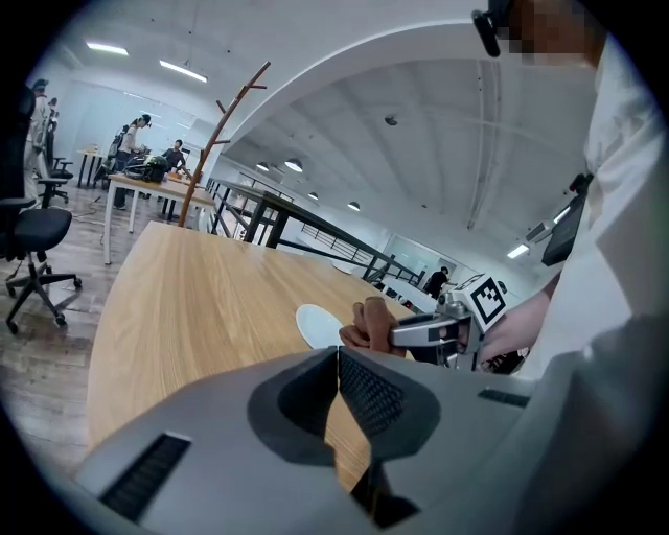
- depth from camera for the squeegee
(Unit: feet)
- I can't see the squeegee here.
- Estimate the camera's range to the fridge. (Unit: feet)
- I can't answer that: there isn't a fridge in the photo.
